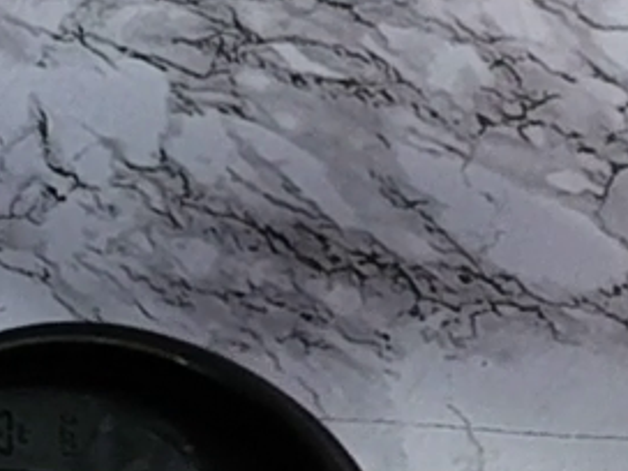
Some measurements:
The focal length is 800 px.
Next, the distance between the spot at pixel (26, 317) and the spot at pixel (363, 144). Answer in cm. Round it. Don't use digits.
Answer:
eleven centimetres
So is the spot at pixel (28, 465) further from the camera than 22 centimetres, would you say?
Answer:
no
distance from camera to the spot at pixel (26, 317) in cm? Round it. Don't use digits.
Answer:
twenty-two centimetres
